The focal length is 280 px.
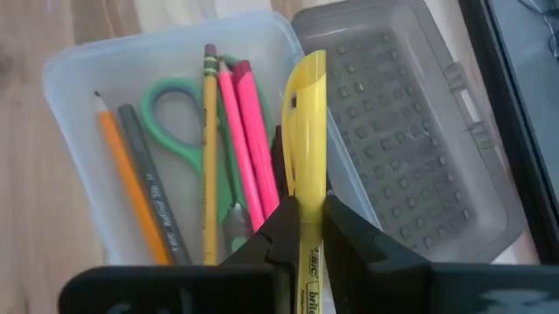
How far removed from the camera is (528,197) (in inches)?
10.64

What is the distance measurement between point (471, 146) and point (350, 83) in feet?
0.383

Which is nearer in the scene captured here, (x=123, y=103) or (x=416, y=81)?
(x=123, y=103)

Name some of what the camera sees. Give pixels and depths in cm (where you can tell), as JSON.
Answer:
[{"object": "yellow highlighter", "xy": [305, 166], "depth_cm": 9.7}, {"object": "clear box", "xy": [65, 83]}]

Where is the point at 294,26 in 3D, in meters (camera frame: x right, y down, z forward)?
(0.011, -0.100, 0.212)

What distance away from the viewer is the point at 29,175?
5.72 inches

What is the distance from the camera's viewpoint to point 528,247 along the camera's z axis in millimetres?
270

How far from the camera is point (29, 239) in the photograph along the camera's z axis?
0.140m

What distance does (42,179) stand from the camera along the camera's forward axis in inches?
5.78

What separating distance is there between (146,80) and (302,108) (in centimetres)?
10.8

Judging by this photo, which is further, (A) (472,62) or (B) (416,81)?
(A) (472,62)

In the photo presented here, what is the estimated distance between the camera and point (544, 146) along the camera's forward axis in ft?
0.917

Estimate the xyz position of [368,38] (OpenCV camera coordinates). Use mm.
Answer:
(74, -103, 239)

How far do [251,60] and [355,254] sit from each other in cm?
15.1

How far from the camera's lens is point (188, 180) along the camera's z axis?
167 mm

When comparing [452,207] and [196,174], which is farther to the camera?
[452,207]

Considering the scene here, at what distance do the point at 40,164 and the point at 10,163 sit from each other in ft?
0.040

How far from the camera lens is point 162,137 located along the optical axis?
0.159 meters
